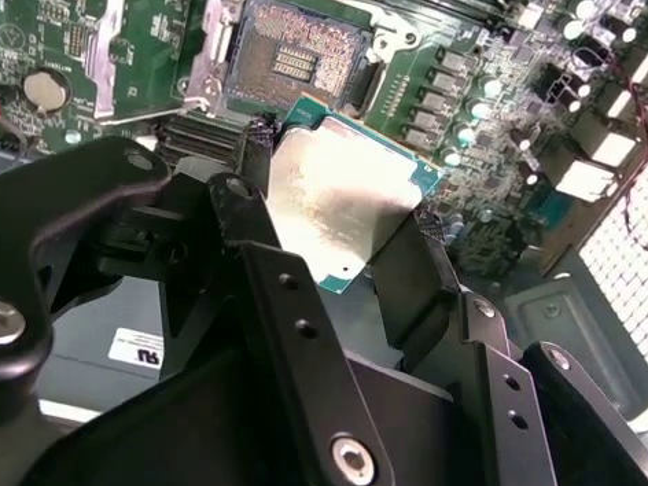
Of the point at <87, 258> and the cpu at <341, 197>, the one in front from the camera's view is the point at <87, 258>.
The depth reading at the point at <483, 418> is 0.086m.
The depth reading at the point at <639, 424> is 0.208m.
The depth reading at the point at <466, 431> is 0.088m.
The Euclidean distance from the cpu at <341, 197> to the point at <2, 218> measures 0.090m.
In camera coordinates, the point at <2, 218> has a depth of 0.074m.
